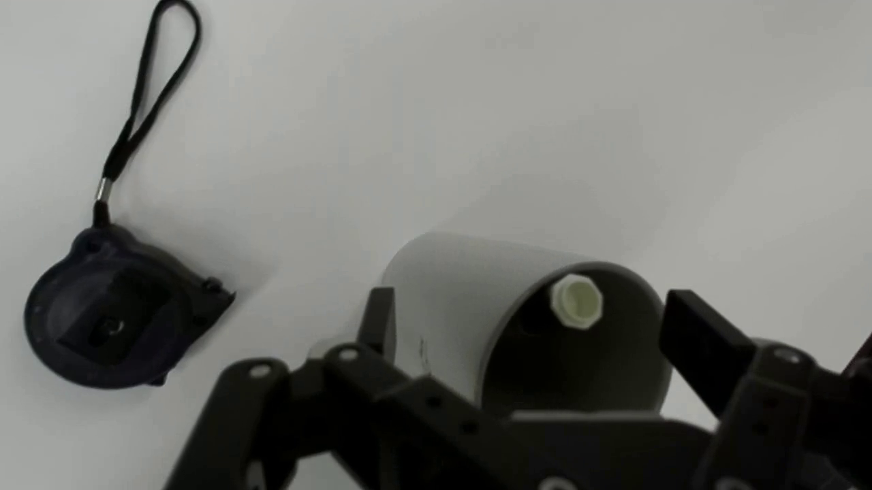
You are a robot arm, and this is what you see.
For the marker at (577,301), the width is 1.6 cm.
